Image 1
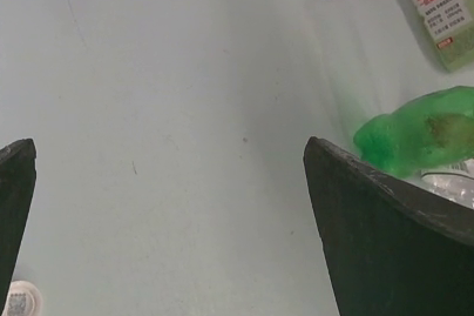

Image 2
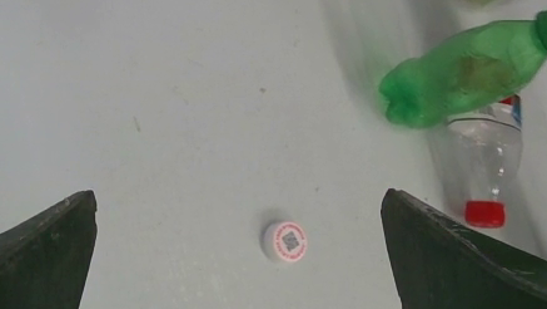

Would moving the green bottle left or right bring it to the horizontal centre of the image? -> left
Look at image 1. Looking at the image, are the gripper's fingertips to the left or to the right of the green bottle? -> left
